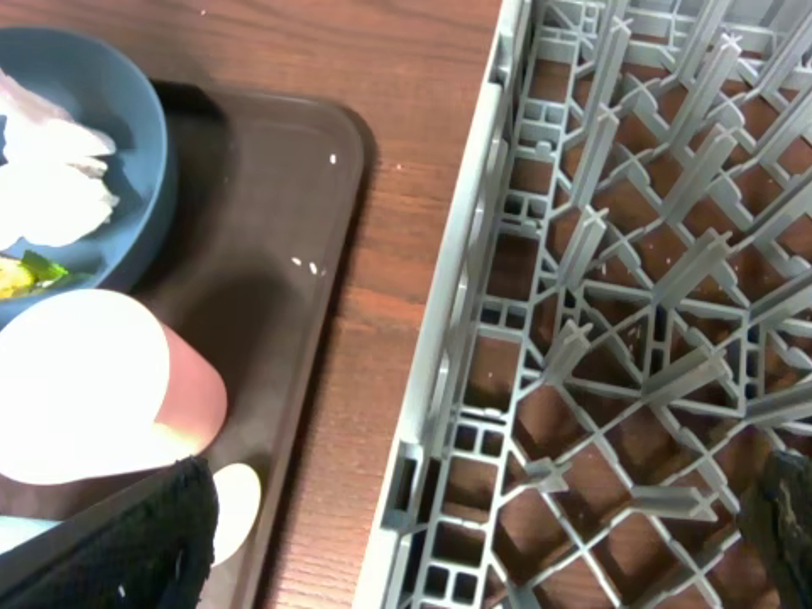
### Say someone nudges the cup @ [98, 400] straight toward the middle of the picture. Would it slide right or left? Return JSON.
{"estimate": "right"}

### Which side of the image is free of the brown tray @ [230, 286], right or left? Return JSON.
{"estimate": "right"}

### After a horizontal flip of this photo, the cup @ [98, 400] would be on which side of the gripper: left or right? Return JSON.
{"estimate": "right"}

